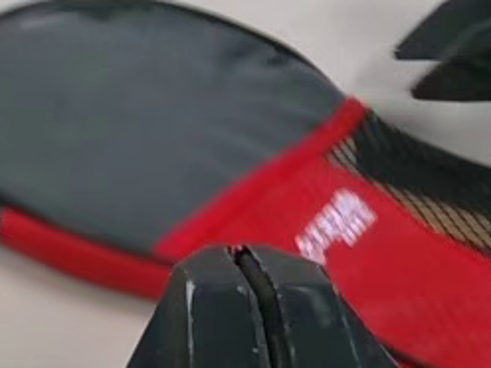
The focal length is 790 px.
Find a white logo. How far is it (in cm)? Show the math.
Location: (345, 220)
Edges: (317, 214), (353, 245)
Apparent size = sqrt((353 - 317)^2 + (245 - 214)^2) = 48 px
True size: about 1.6 cm
Depth = focal length * true size / apparent size = 790 * 1.6 / 48 = 26.3 cm
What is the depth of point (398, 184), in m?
0.283
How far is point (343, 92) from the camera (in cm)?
33.8
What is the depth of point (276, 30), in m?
0.402
